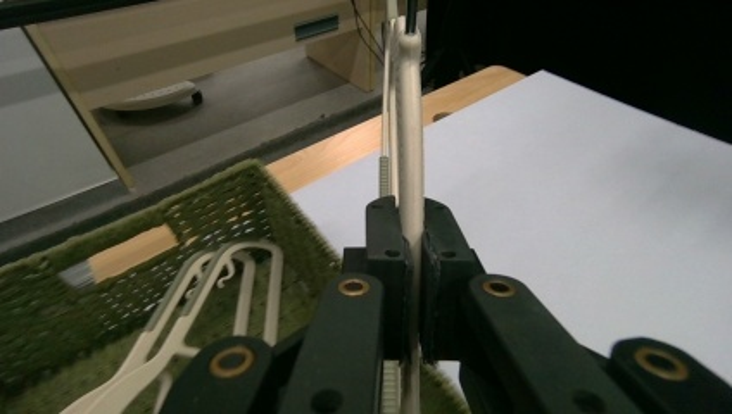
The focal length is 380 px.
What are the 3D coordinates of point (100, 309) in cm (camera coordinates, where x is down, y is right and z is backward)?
(8.9, -22.9, -32.0)

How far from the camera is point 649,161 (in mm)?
528

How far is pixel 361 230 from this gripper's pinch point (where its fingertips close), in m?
0.33

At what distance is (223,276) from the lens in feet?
1.20

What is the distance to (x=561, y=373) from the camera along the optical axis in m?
0.05

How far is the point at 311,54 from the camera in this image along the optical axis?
2.12 meters

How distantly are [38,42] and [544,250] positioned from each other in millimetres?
1348

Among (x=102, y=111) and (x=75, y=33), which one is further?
(x=102, y=111)

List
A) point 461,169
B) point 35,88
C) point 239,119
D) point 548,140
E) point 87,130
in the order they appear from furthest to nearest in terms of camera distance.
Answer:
point 239,119 > point 87,130 > point 35,88 > point 548,140 > point 461,169

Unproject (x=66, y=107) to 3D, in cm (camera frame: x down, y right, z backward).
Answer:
(-29.6, -89.4, -110.7)

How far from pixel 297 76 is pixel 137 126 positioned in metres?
0.81

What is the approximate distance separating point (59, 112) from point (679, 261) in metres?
1.47

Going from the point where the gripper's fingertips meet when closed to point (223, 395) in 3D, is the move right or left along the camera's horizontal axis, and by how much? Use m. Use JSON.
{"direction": "left", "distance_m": 0.029}

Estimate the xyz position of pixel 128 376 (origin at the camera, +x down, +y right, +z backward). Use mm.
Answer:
(113, -158, -246)

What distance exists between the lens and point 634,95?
1.06 metres

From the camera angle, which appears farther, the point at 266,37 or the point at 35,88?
the point at 266,37

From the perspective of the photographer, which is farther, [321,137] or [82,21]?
[321,137]

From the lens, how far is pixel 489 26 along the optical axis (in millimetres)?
1447

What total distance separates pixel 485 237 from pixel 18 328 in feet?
1.42

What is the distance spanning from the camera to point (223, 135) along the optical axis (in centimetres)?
161.5

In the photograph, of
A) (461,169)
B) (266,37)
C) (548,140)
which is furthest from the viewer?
(266,37)

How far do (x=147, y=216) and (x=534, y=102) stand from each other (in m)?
0.61

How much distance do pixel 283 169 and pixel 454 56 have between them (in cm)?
130.2

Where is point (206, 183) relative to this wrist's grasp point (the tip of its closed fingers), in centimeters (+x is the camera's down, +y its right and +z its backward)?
(-2.7, -14.6, -20.5)

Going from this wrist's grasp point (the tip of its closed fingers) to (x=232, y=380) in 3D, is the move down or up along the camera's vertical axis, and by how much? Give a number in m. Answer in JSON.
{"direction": "down", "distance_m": 0.018}

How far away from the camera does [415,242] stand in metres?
0.09

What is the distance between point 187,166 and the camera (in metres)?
1.47
